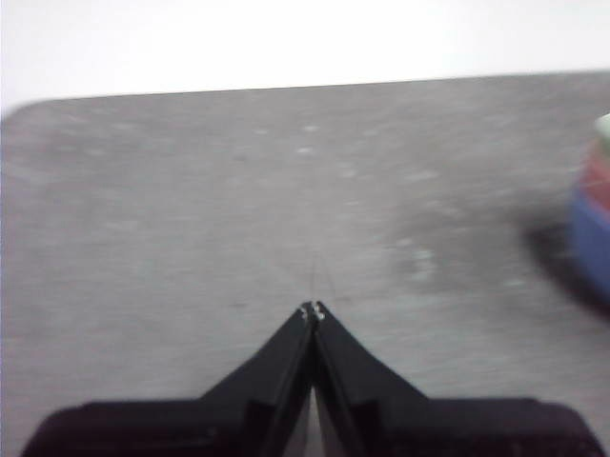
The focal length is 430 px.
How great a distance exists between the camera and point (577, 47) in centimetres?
79.9

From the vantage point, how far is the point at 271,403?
0.249ft

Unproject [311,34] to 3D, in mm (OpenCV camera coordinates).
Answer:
(-2, -320, 714)

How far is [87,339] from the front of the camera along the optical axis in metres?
0.281

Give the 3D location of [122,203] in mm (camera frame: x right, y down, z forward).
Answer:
(-186, -25, 427)

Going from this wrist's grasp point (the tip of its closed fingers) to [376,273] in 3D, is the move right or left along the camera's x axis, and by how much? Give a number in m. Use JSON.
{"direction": "right", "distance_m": 0.049}

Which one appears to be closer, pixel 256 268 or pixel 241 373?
pixel 241 373

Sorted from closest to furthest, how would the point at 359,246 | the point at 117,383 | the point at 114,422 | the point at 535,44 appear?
the point at 114,422 → the point at 117,383 → the point at 359,246 → the point at 535,44

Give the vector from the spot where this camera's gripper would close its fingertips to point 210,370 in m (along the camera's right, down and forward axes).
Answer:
(-0.061, 0.059, 0.128)

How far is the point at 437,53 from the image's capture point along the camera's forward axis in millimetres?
764

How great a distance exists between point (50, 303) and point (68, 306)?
1.4cm

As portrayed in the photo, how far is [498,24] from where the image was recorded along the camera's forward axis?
2.472 ft

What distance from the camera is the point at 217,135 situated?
0.572 meters

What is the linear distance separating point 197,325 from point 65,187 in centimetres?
26.7

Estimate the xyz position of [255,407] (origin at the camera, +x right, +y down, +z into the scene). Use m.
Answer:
(-0.008, 0.025, 0.061)

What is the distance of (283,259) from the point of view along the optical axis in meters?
0.350

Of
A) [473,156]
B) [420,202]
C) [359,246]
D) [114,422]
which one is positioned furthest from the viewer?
[473,156]

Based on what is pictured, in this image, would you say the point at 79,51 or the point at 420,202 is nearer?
the point at 420,202

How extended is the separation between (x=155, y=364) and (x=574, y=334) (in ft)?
0.866

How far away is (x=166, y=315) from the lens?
0.982 ft

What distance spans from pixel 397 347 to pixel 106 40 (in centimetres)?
65.3

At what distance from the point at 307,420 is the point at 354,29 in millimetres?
715

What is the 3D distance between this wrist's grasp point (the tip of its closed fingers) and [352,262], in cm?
21.4

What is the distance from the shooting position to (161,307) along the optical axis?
1.000 feet

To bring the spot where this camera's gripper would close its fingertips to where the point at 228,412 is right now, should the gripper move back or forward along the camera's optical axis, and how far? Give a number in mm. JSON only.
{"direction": "back", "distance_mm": 77}

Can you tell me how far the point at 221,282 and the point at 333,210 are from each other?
13.6cm
